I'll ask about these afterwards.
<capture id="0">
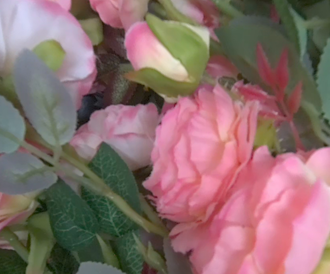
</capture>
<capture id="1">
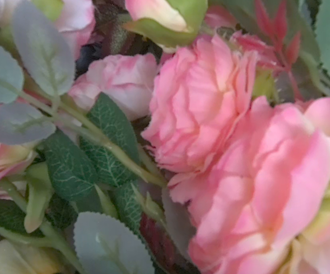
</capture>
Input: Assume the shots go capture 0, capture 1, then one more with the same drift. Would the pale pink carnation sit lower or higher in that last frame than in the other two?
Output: higher
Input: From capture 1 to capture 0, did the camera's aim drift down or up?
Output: up
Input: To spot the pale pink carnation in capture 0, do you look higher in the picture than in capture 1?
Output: no
